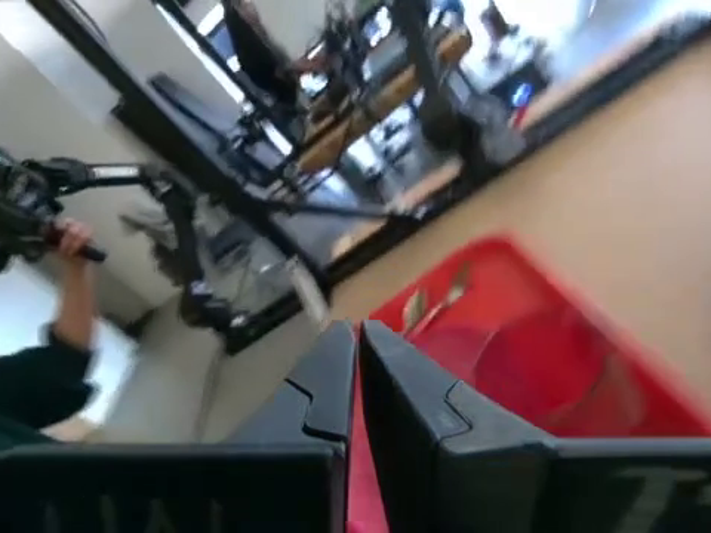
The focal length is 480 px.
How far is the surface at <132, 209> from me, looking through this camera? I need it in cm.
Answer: Looks like 361.2 centimeters.
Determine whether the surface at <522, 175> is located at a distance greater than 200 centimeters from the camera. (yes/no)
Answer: no
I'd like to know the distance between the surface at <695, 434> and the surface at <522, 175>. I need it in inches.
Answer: Looks like 20.6 inches.
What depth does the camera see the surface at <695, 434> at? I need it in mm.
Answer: It's roughly 381 millimeters from the lens.
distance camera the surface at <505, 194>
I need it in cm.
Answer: It's about 81.1 centimeters away.
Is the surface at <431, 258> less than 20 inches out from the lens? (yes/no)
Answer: no
